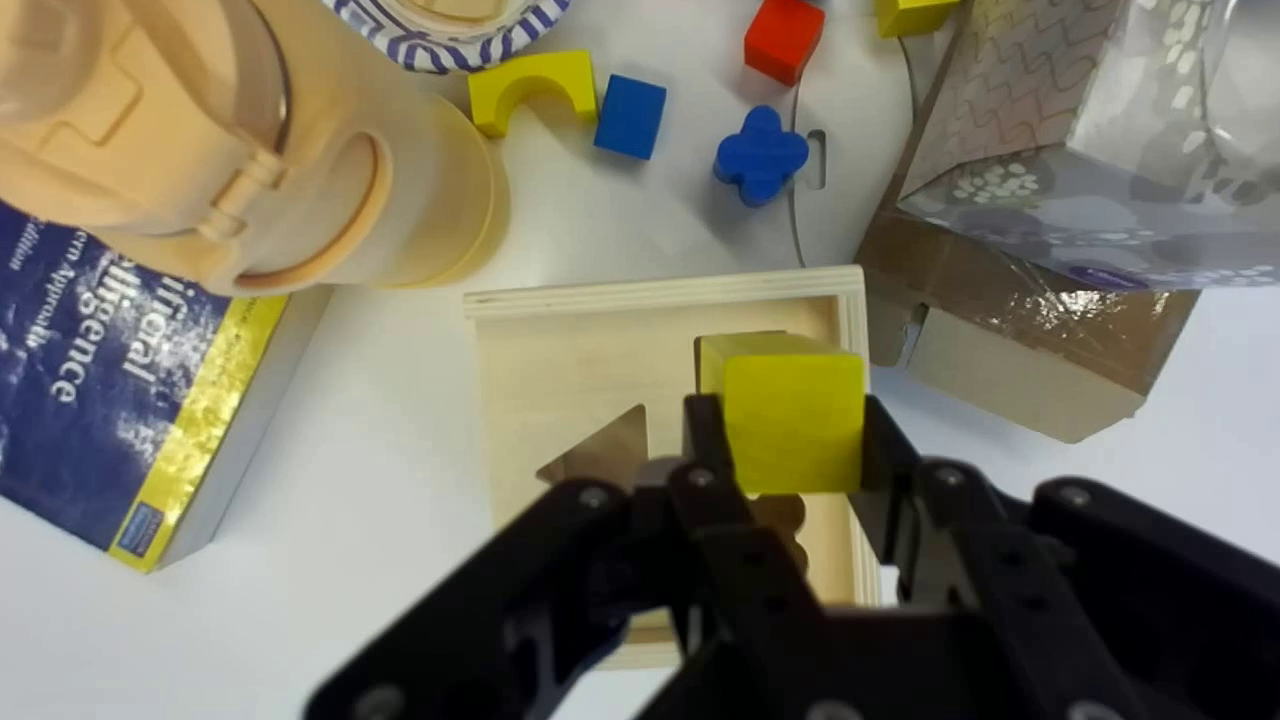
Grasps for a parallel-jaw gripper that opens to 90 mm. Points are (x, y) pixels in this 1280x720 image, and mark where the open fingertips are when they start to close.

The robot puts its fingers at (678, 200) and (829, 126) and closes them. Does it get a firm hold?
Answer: No

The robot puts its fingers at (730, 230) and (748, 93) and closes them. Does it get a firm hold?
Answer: Yes

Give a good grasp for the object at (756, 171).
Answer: [[714, 125], [793, 205]]

